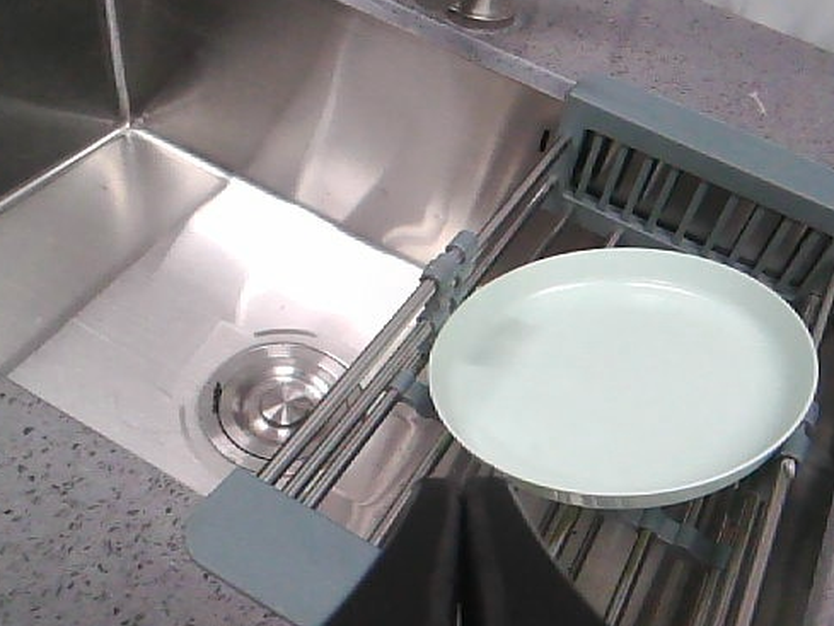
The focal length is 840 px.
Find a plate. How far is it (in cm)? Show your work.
Pixel: (621, 379)
Opposite edges: (430, 378), (816, 378)
Span in the image = 816 - 430 = 386 px
Actual span ≈ 17.5 cm
Depth = focal length * actual span / span in the image = 840 * 17.5 / 386 = 38.1 cm
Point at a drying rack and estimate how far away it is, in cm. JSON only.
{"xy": [635, 171], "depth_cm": 52.2}
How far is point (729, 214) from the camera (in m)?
0.51
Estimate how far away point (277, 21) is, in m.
0.59
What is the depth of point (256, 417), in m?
0.56
